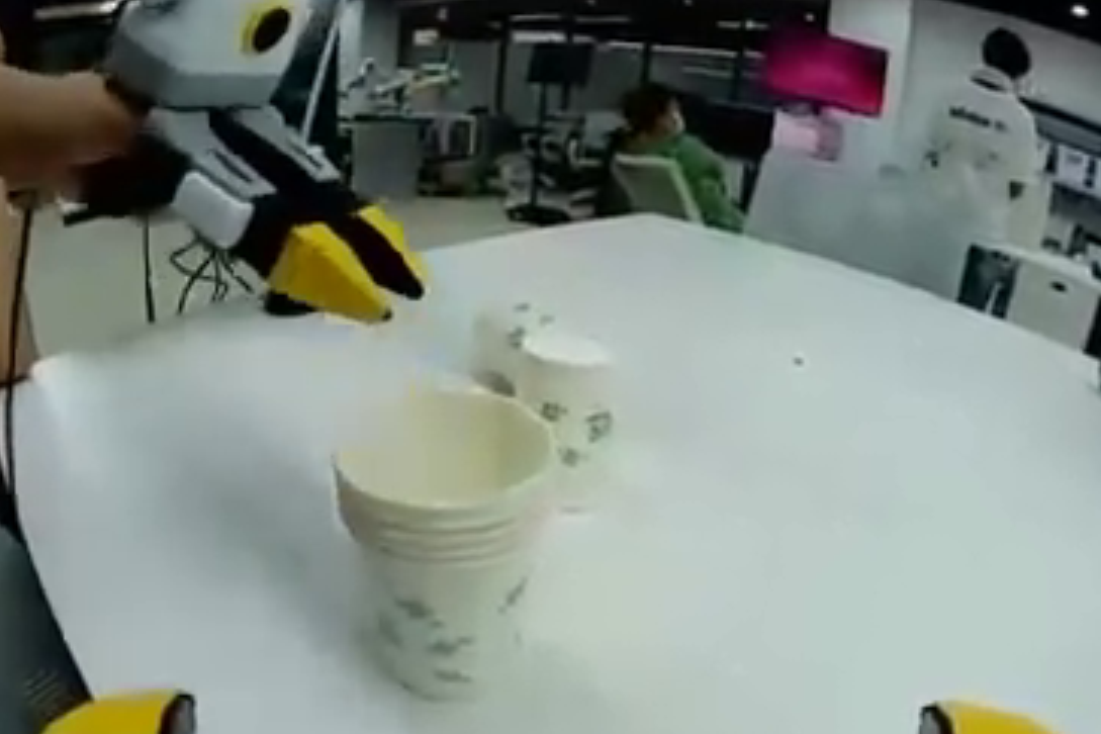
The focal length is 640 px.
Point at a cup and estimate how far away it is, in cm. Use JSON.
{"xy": [444, 620], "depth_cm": 21.0}
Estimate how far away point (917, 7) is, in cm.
362.8
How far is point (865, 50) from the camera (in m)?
2.43
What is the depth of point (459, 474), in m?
0.24
